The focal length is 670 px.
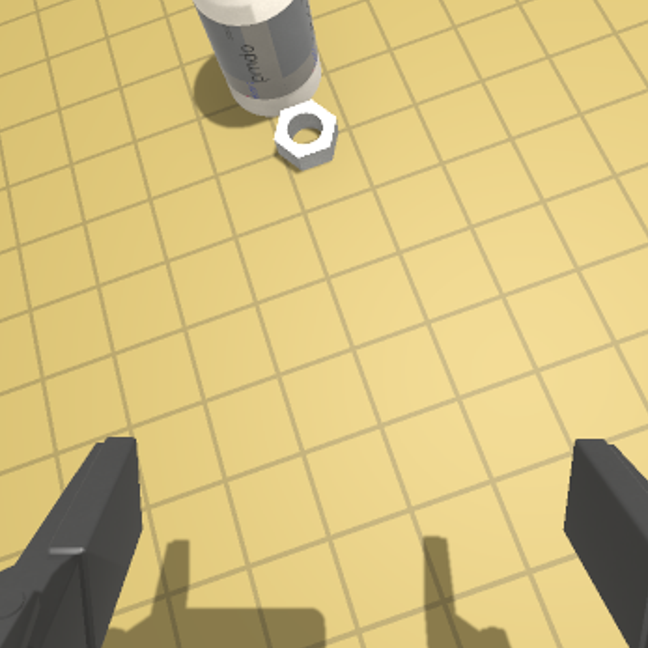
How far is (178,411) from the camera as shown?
0.934 feet

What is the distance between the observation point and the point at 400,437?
0.896ft

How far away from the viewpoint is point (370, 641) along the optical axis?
0.258 m

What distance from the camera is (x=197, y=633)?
0.264 metres

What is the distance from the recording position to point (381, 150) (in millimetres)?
303

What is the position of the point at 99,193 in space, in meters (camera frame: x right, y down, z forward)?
(-0.106, -0.062, 0.313)

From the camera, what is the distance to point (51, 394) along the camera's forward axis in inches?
11.50

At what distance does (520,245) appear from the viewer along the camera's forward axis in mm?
286

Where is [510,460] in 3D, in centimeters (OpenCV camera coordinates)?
(7.1, 5.1, 26.7)

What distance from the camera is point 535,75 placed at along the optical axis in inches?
11.96

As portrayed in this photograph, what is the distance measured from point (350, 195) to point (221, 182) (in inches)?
2.39
